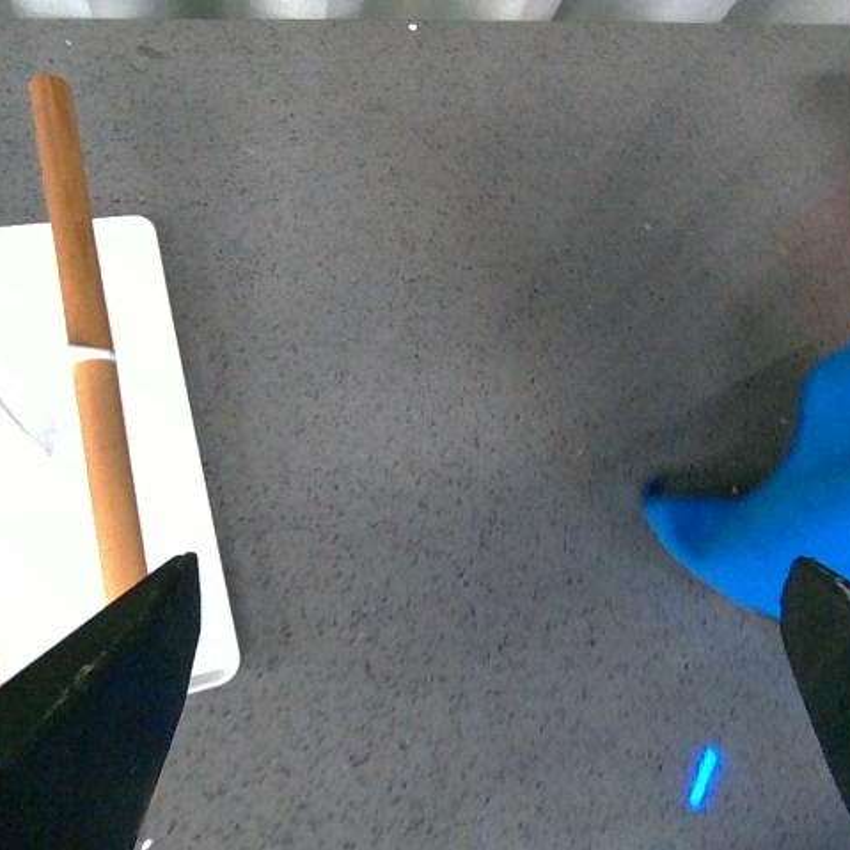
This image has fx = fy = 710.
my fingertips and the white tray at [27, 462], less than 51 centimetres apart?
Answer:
Yes
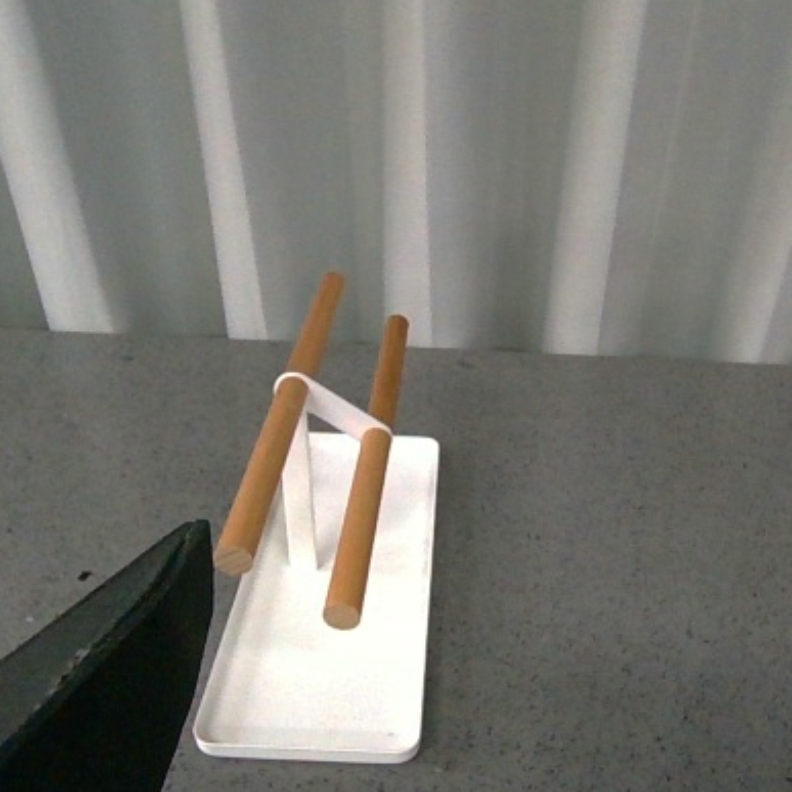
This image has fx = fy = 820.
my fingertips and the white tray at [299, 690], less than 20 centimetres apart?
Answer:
No
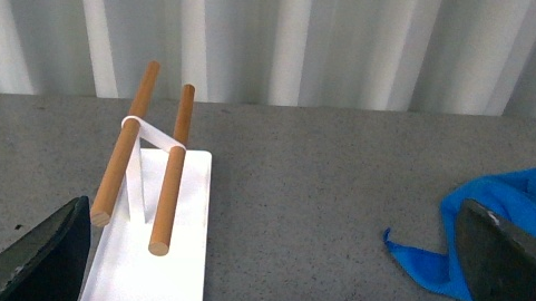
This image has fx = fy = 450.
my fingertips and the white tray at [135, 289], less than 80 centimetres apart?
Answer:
Yes
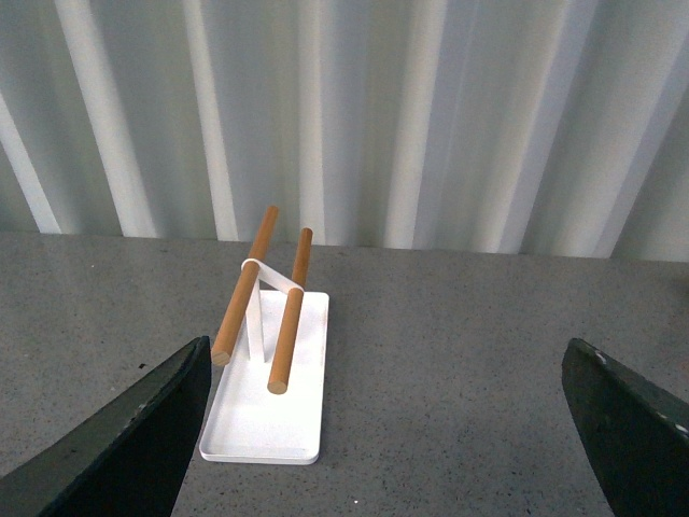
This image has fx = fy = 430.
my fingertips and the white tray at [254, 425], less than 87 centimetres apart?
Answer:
Yes
